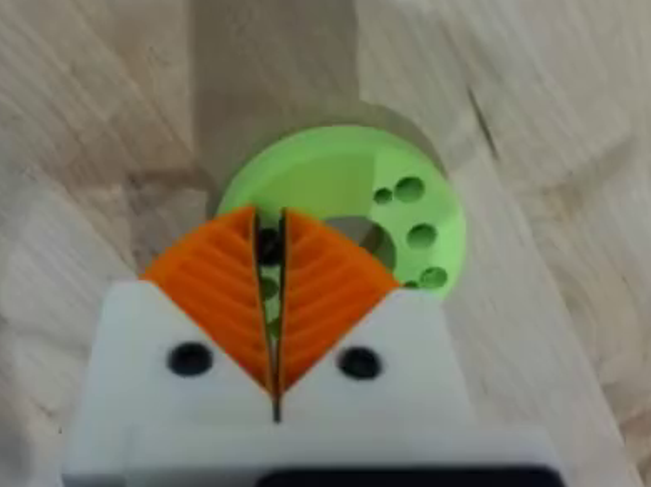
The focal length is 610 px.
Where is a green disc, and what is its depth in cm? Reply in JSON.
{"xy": [336, 172], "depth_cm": 19.5}
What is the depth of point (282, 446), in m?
0.109
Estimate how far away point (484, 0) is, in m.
0.192
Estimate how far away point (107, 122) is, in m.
0.201
